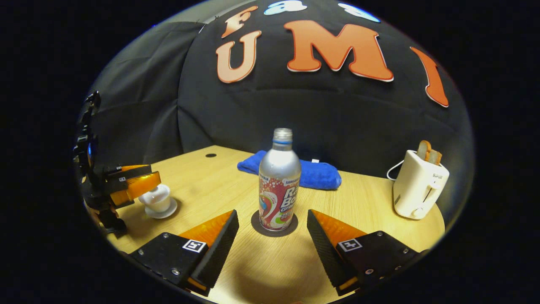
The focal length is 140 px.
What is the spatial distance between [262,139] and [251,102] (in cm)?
17.1

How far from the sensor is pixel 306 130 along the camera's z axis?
0.43m

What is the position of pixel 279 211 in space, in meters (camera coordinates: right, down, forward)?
(0.013, 0.091, 0.179)

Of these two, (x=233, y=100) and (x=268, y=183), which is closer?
(x=268, y=183)

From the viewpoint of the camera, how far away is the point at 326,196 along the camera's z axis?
0.32 meters

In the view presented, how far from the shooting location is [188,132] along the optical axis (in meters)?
0.66

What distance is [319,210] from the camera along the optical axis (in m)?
0.26

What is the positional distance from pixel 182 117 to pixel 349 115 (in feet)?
2.70

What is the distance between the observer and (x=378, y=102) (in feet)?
0.89

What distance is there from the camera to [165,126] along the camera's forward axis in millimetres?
595

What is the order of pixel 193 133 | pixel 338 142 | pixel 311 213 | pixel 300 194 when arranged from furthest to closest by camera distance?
pixel 193 133 > pixel 338 142 > pixel 300 194 > pixel 311 213

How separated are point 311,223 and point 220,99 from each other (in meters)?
0.62

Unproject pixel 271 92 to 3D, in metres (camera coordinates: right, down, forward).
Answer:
(0.001, -0.250, 0.425)

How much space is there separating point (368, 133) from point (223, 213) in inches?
18.26

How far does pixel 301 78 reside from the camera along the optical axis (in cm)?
35.2

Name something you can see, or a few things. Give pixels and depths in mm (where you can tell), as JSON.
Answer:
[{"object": "white toaster", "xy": [417, 185]}, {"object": "dark round coaster", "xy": [276, 234], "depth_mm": 199}, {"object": "water bottle", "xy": [278, 181]}, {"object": "light wood-grain table", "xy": [371, 211], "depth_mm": 230}, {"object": "folded blue towel", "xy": [314, 174], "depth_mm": 374}]

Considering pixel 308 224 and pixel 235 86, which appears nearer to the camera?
pixel 308 224

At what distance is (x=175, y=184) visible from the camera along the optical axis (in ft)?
1.08
